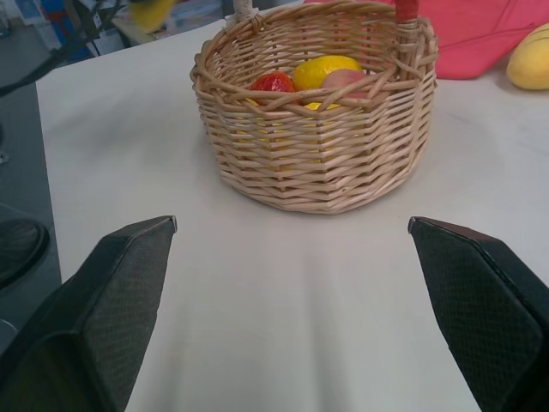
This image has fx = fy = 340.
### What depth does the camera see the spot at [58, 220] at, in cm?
32.2 centimetres, roughly.

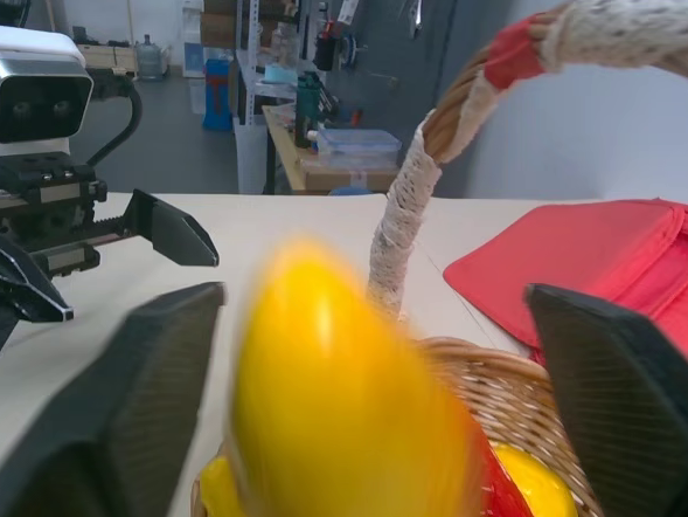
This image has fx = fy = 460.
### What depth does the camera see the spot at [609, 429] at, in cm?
7.1 centimetres, roughly.

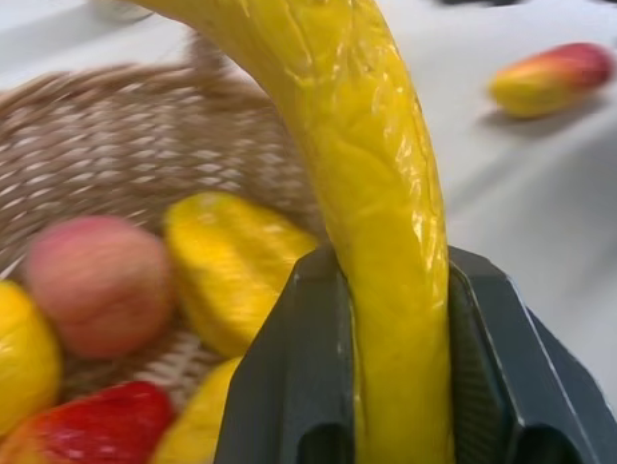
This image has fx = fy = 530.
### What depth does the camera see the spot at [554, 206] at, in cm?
33.3 centimetres, roughly.

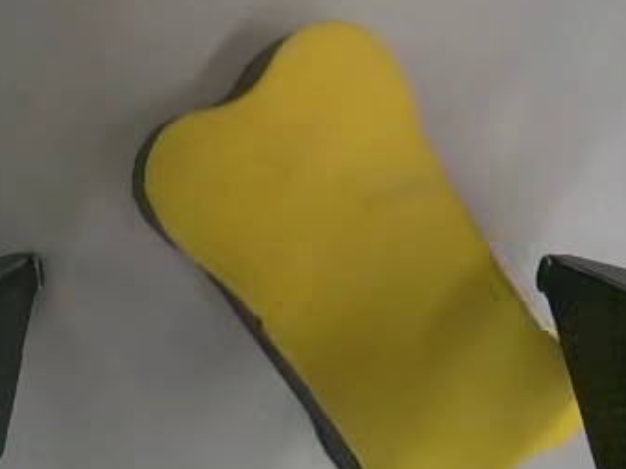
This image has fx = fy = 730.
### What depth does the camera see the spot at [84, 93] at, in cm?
9.9 centimetres, roughly.

